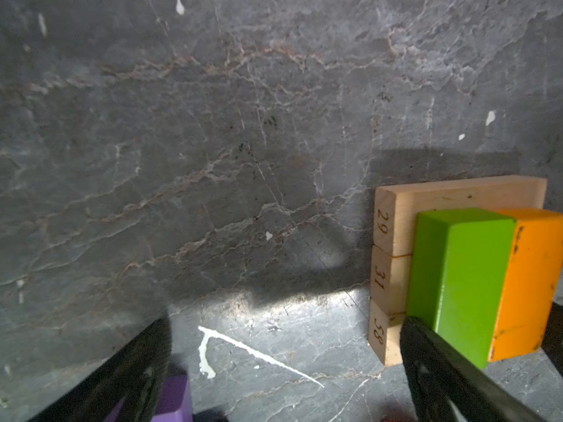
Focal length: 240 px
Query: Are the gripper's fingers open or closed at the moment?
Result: They are open, with a wide gap between them.
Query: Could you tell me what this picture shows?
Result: It shows a close view of a dark grey, marble-like surface with plain wooden blocks bearing numbers, a green block and an orange block on the right, a bit of something purple at the bottom left, and two dark gripper fingers at the lower edge.
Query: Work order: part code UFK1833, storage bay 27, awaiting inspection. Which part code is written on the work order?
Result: The part code is UFK1833.
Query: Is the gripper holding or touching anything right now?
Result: One dark finger overlaps the green block in view, but it's not clear whether they are touching, and nothing is clamped between the two fingers.
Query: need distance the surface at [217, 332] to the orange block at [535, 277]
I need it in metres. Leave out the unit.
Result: 0.130
